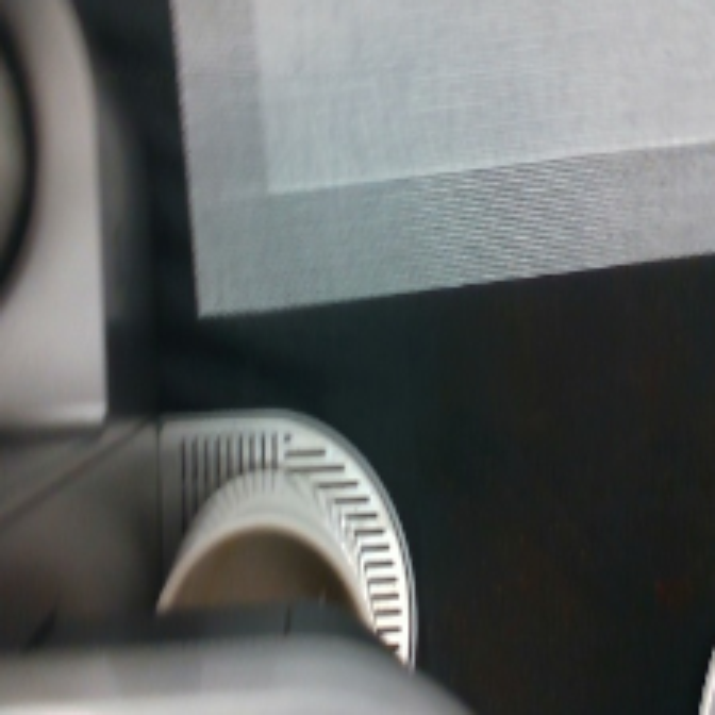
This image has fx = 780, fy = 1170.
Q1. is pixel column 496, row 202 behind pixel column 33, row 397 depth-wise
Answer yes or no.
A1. Yes

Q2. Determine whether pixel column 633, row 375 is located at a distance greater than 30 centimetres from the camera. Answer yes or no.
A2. Yes

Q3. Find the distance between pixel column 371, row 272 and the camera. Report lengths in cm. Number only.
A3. 42.5

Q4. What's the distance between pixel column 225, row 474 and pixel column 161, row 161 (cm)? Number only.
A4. 11.4

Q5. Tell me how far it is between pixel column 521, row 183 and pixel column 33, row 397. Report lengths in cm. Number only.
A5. 26.6

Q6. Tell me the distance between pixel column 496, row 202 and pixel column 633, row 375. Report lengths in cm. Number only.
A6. 10.1

